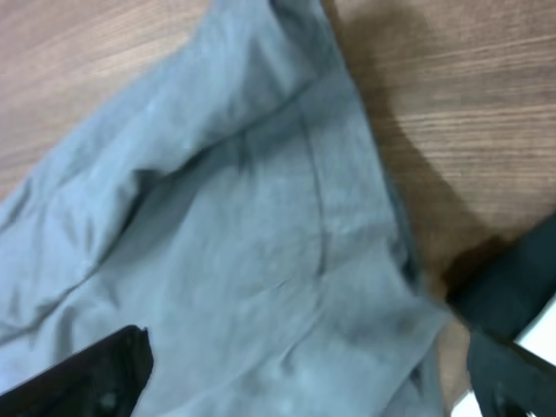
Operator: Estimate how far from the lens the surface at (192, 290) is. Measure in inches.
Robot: ~8.8 inches
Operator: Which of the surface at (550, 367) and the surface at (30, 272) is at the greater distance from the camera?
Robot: the surface at (30, 272)
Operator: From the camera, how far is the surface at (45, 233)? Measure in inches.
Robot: ~12.6 inches
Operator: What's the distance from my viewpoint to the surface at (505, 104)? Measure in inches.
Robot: ~5.5 inches
